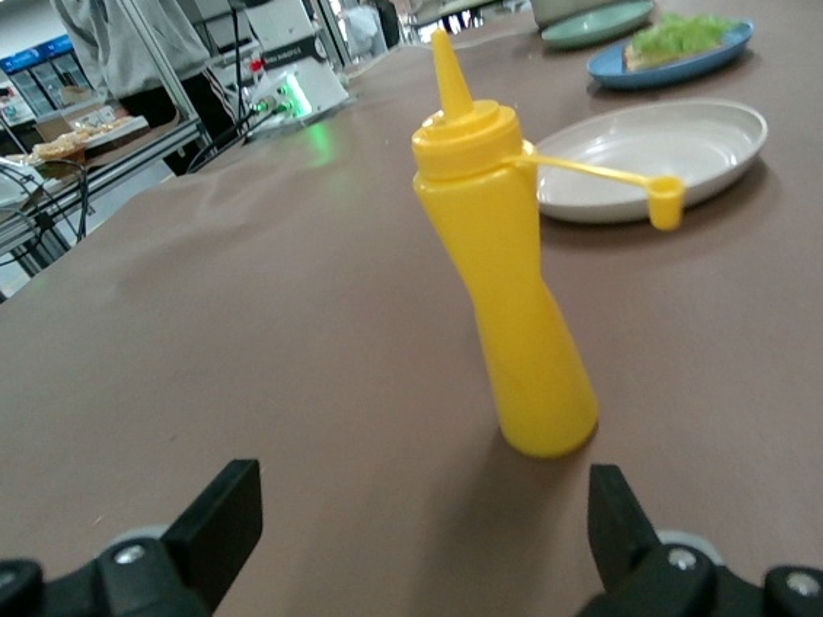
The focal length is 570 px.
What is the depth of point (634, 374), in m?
0.276
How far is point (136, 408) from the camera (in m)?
0.388
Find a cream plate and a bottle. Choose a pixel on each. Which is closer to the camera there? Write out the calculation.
Cream plate: at (698, 140), depth ≈ 47.1 cm
Bottle: at (478, 195), depth ≈ 18.5 cm
Comparison: 18.5 < 47.1
Closer: bottle
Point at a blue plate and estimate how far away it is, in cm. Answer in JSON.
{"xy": [733, 48], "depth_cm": 62.1}
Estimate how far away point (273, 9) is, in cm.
108.0
